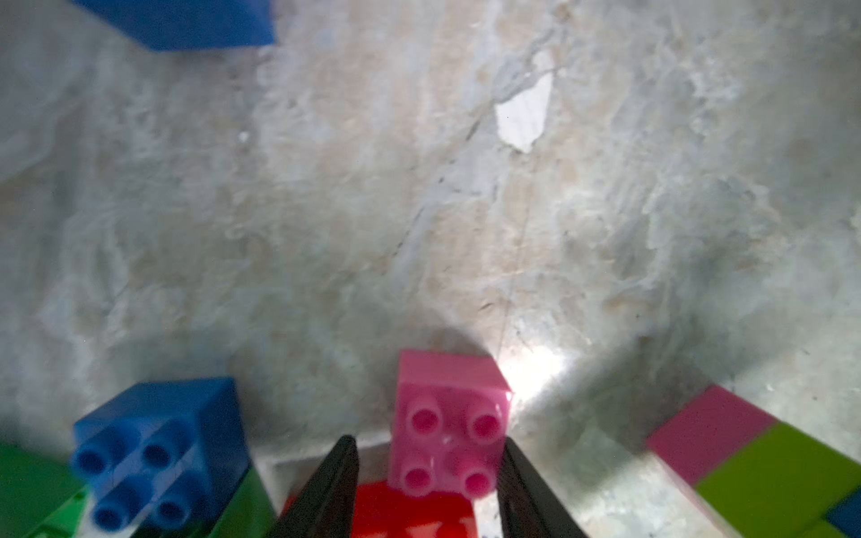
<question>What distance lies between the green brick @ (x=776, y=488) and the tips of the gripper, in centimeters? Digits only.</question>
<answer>9.8</answer>
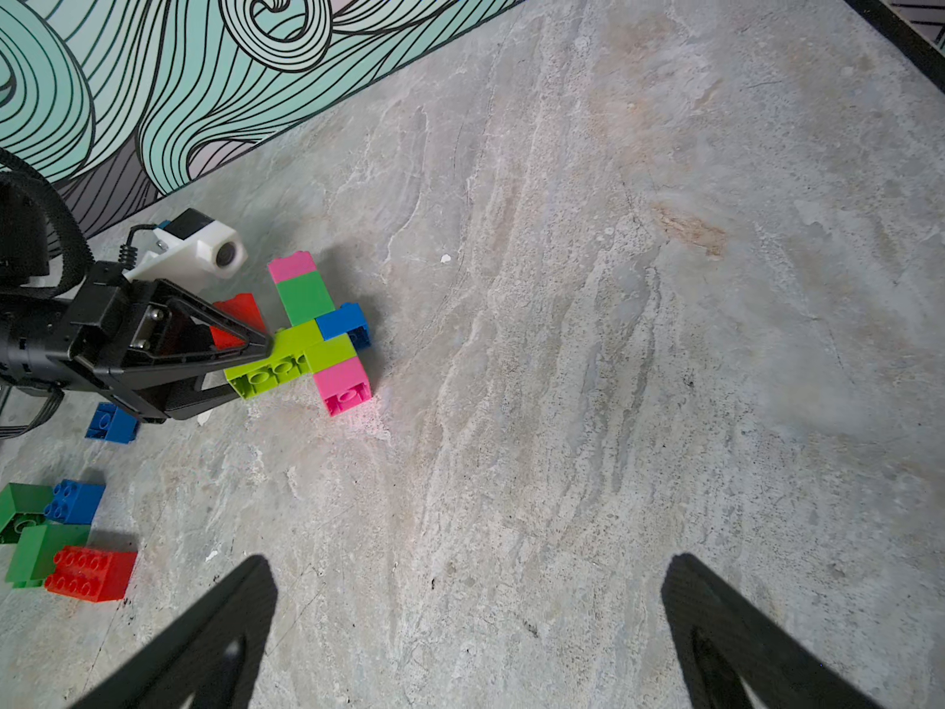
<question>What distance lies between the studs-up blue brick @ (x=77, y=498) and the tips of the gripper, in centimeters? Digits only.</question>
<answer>41.5</answer>
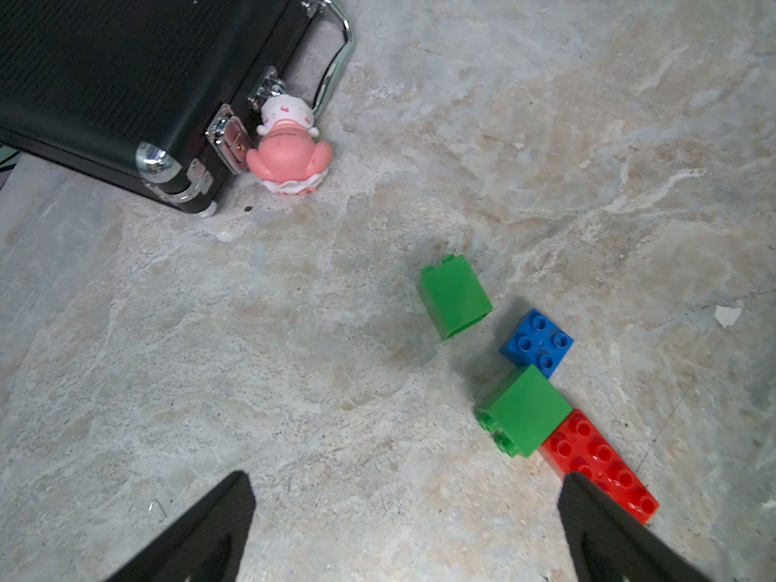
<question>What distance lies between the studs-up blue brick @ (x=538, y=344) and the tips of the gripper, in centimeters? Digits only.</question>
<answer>14.2</answer>
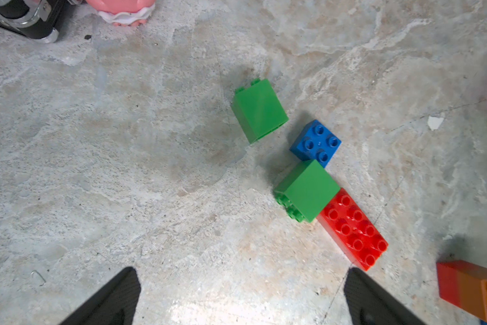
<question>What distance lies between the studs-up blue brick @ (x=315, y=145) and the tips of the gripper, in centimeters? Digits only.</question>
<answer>13.2</answer>
